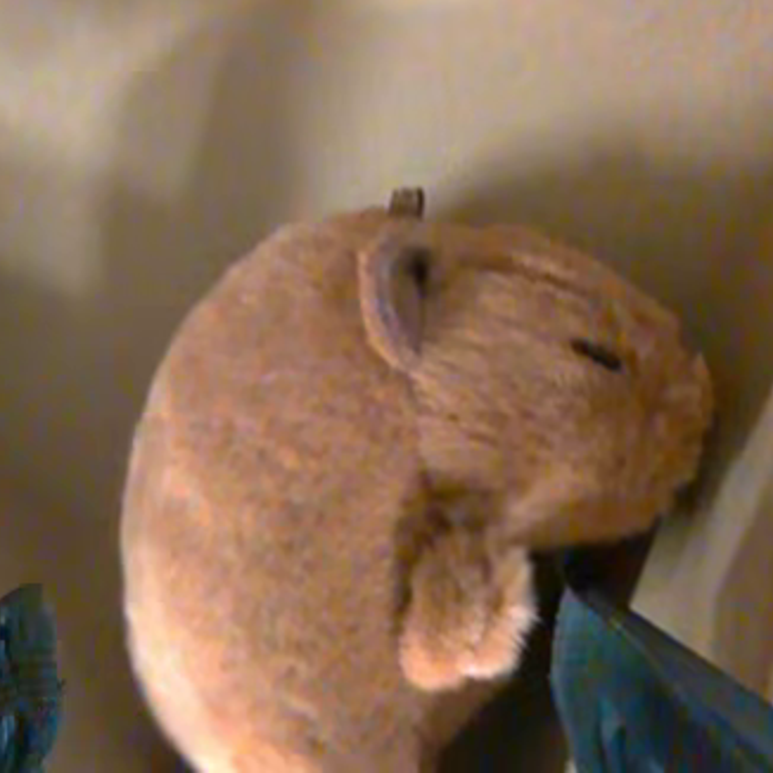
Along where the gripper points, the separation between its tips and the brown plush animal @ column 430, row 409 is 2.6 cm.
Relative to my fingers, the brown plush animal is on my right.
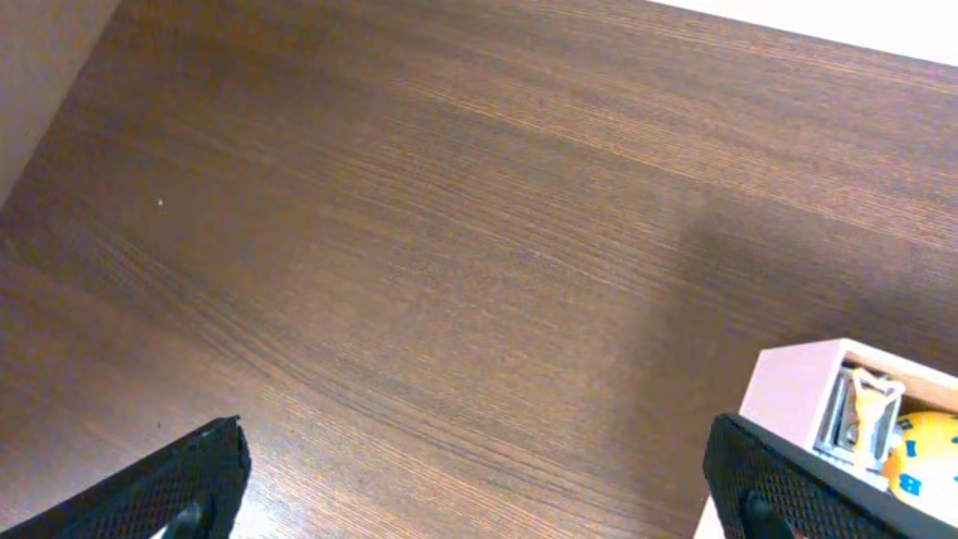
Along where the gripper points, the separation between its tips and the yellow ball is 12.2 cm.
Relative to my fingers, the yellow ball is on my right.
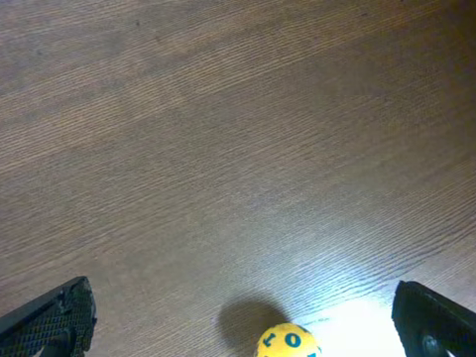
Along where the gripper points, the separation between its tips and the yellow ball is 13.7 cm.
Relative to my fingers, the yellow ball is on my right.
